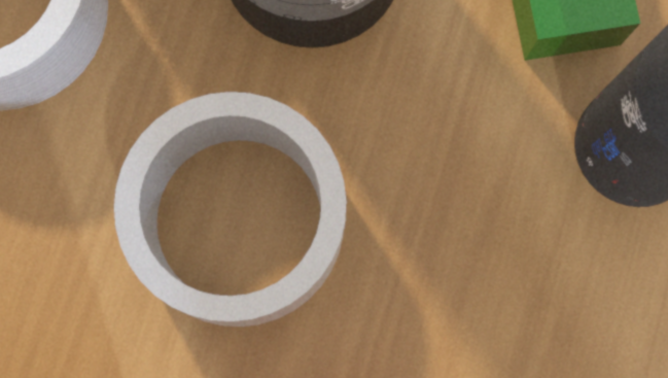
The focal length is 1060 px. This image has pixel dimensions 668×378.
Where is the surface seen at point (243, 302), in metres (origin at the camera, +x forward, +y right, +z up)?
(0.432, -0.037, -0.046)

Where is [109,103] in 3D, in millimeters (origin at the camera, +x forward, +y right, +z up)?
(496, -106, 40)

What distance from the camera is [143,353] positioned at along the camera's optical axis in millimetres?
476

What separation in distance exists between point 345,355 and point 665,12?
0.223m

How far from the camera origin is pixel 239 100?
17.60 inches

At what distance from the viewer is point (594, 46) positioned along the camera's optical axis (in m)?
0.497

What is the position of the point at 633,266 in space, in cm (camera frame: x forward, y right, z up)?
(48.5, 13.7, -3.5)

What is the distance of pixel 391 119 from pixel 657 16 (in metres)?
0.137

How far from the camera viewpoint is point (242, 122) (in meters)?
0.456

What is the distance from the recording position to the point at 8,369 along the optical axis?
47.4cm

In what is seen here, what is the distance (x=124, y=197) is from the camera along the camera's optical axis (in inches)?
17.29

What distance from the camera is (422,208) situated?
0.488 meters

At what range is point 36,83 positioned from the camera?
47.3 centimetres

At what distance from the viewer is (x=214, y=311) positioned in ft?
1.416

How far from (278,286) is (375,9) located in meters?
0.137
